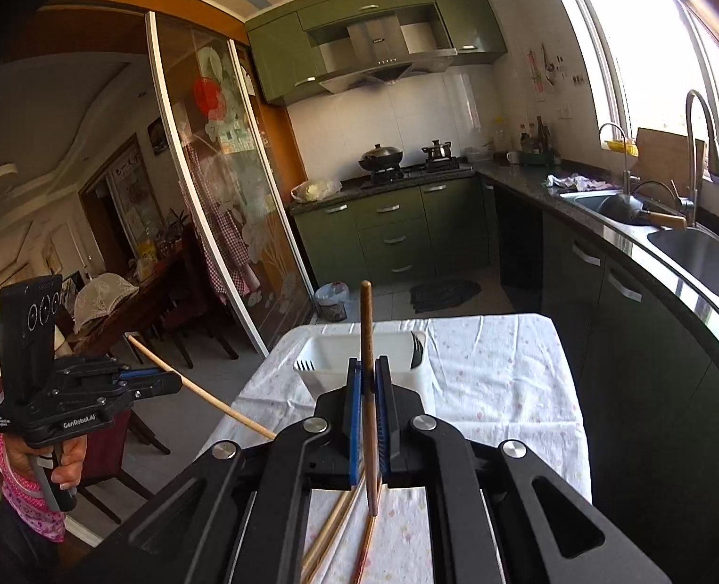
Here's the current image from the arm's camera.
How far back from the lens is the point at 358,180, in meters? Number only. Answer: 2.12
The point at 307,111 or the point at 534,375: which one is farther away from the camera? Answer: point at 307,111
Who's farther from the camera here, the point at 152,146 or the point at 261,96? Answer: point at 152,146
